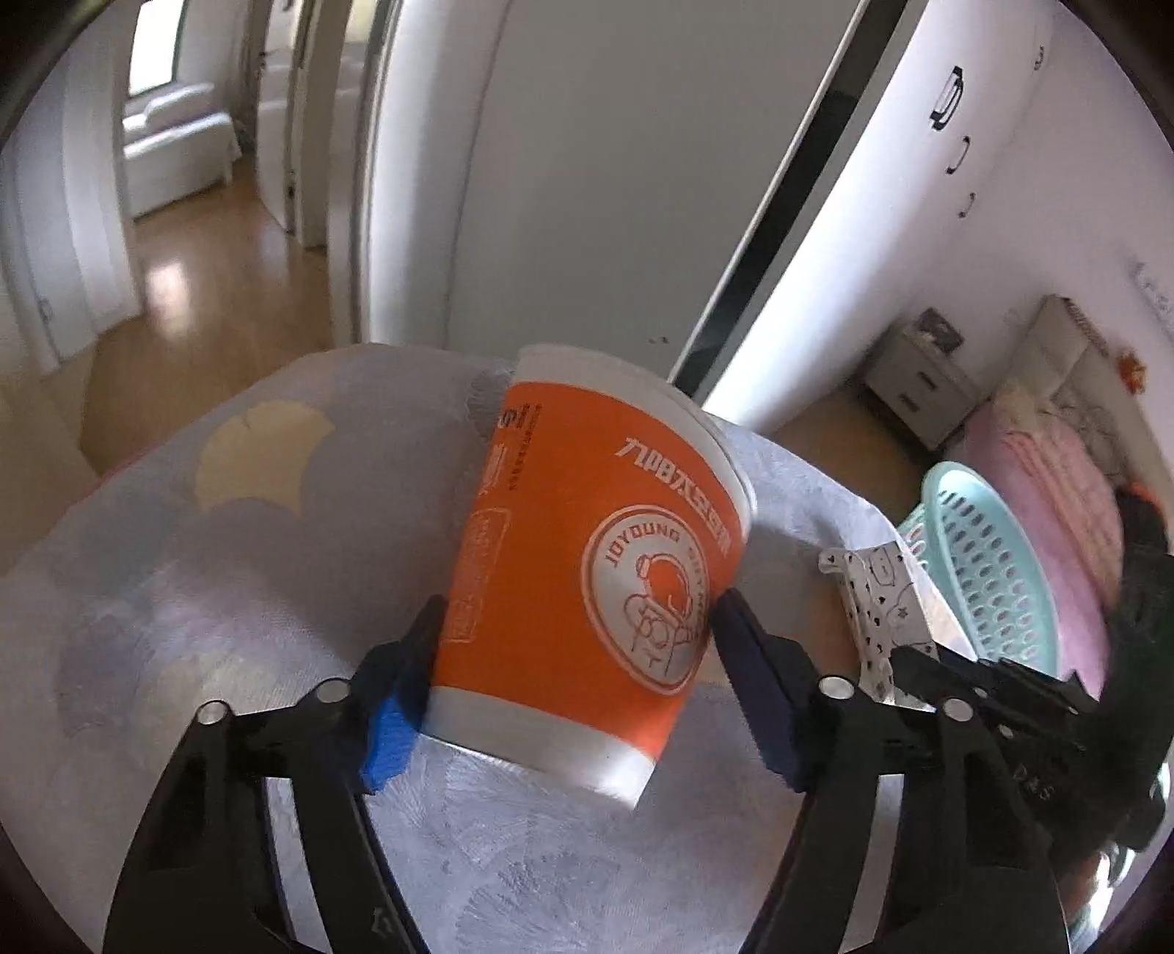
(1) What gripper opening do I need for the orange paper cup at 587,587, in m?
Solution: roughly 0.063 m
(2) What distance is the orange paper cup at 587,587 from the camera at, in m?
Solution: roughly 0.090 m
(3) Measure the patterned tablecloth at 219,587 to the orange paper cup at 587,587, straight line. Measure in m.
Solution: roughly 0.109 m
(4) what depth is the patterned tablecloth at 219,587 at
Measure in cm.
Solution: roughly 9.8 cm
